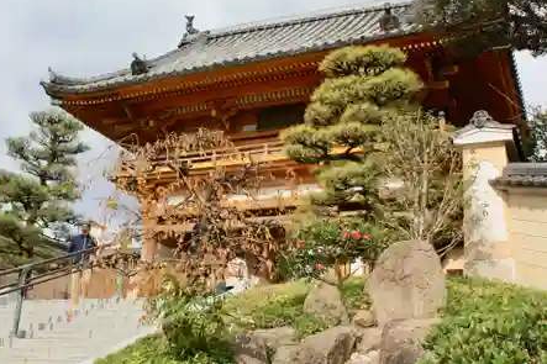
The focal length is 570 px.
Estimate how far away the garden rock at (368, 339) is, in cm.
667.2
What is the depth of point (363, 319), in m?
7.141
